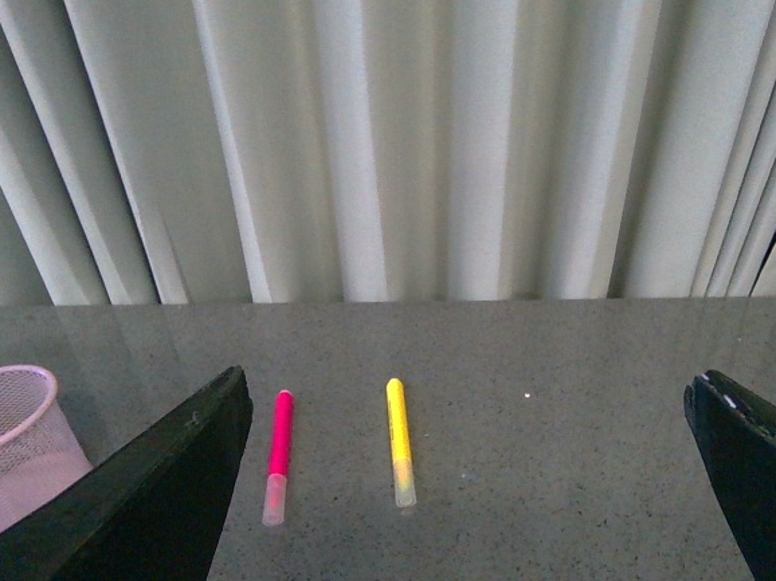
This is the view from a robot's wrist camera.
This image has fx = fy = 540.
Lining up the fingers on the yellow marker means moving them 0.022 m to the left and 0.287 m down.
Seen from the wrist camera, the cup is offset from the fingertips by 0.263 m to the left.
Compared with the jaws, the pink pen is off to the left.
